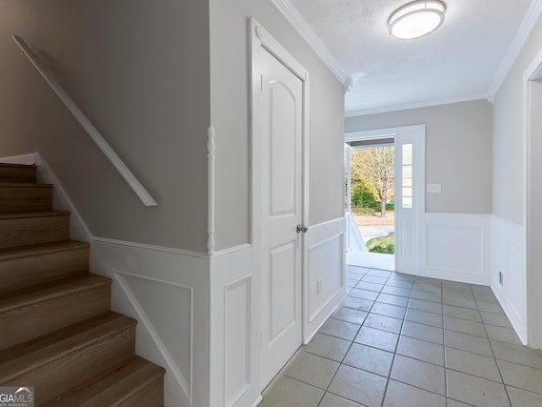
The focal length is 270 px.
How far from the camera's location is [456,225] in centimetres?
356

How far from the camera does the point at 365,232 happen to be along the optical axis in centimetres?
737

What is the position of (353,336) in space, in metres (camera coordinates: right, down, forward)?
(0.68, 1.09, 2.22)

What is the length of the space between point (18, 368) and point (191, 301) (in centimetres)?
69

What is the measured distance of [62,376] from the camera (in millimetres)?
1233

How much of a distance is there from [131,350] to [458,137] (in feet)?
13.7

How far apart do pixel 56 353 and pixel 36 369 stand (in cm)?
8

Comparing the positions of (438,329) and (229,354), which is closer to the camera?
(229,354)

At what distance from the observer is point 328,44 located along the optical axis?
2.32 metres

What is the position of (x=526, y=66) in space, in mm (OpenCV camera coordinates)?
(2004, -1076, 2087)

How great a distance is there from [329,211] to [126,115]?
6.05ft

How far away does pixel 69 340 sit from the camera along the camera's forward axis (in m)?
1.32

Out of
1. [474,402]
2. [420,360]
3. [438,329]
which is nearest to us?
[474,402]

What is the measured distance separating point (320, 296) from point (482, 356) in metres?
1.23

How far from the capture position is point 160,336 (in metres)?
1.44

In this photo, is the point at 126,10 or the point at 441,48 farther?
the point at 441,48

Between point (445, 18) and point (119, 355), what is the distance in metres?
3.00

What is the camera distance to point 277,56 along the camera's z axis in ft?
5.81

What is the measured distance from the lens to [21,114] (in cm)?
229

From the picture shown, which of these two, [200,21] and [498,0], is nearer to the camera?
[200,21]

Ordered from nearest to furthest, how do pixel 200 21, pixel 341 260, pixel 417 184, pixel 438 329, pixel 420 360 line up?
1. pixel 200 21
2. pixel 420 360
3. pixel 438 329
4. pixel 341 260
5. pixel 417 184

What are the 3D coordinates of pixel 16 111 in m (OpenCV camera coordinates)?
(-2.11, -0.77, 2.32)

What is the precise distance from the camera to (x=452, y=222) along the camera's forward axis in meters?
3.58
